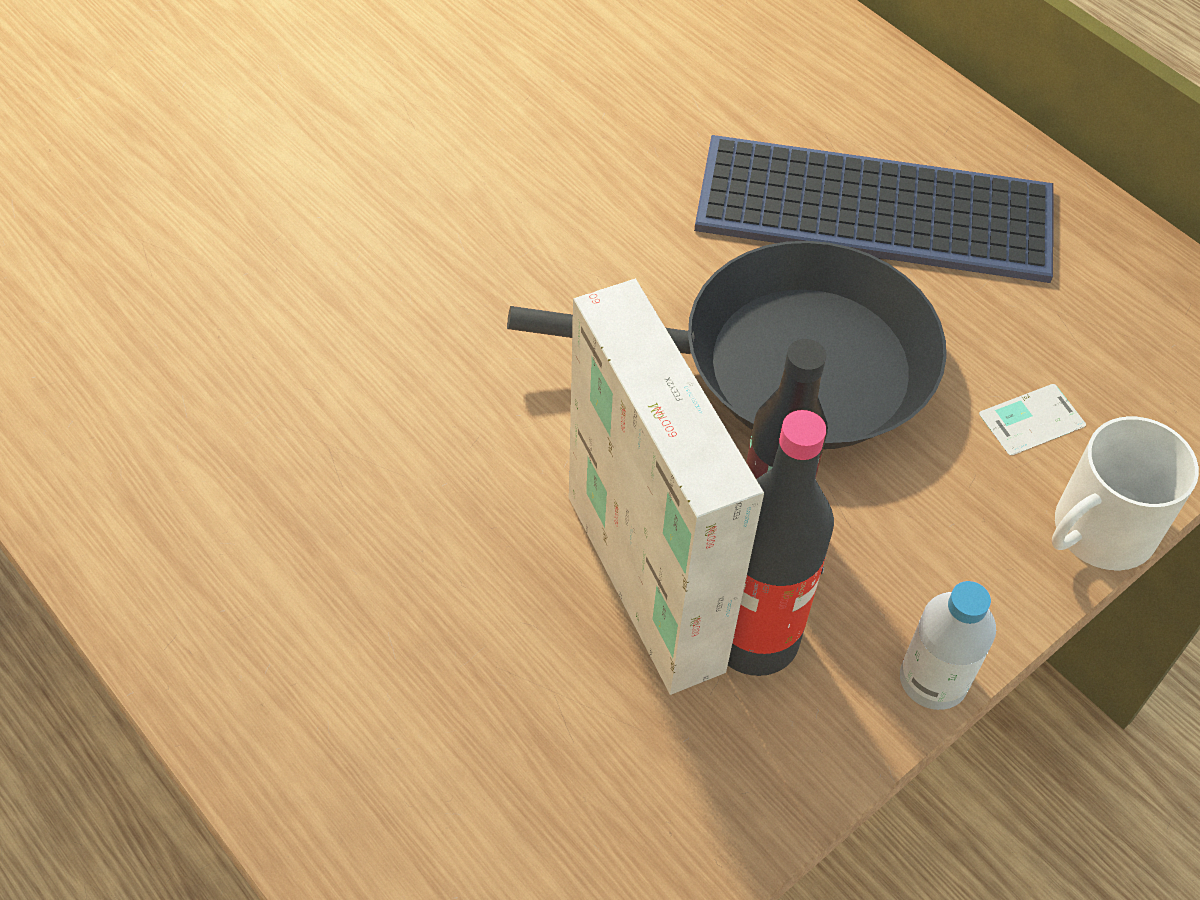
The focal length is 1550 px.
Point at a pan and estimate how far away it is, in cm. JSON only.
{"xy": [821, 305], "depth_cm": 151.0}
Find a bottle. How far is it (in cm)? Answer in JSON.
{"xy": [784, 552], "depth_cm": 112.7}
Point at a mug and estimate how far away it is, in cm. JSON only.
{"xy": [1137, 475], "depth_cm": 137.5}
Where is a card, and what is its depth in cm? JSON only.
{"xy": [1032, 419], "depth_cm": 144.3}
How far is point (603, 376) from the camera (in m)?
1.146
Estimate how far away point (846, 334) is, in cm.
149.0
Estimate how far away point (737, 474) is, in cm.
106.7
